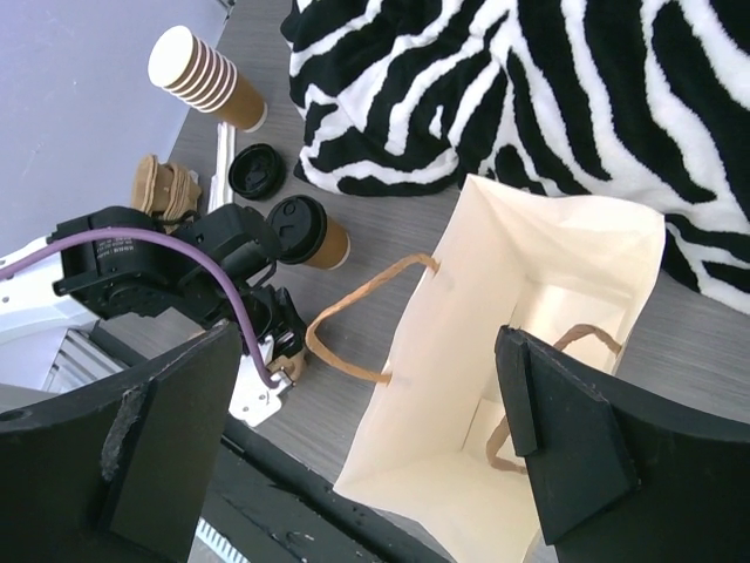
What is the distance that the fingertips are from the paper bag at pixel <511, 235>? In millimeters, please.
256 millimeters
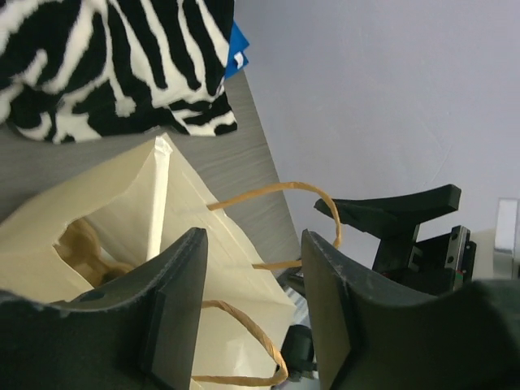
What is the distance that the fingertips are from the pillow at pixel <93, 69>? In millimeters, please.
305 millimeters
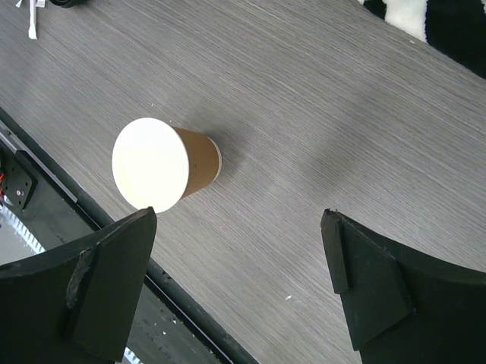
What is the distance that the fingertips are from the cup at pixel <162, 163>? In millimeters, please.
141 millimeters
